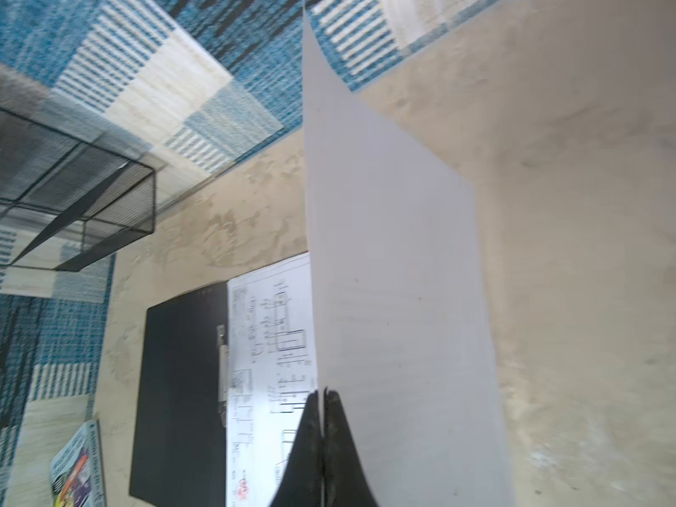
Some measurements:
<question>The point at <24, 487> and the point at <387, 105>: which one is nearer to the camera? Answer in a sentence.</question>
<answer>It's the point at <387, 105>.</answer>
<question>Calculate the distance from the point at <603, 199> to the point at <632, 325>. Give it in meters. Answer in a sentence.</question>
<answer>I'd say 0.094 m.</answer>
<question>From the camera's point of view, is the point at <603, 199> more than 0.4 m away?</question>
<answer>No.</answer>
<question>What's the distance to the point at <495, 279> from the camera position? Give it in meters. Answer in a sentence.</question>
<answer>That's 0.274 m.</answer>
